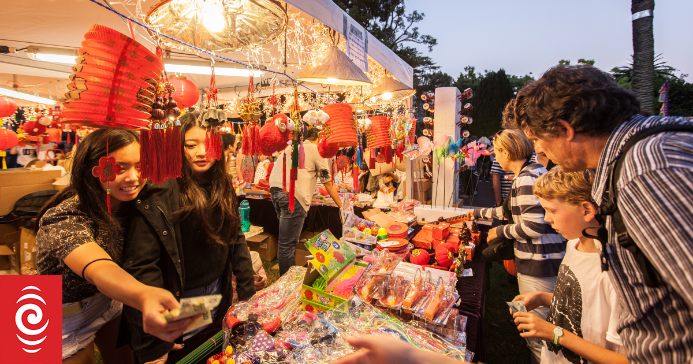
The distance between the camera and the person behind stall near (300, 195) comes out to 2422 mm.
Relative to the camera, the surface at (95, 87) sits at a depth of 802 mm.
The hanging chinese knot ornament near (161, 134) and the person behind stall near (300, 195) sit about 1521 mm from each other.
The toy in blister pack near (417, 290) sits 1235 mm from the camera.
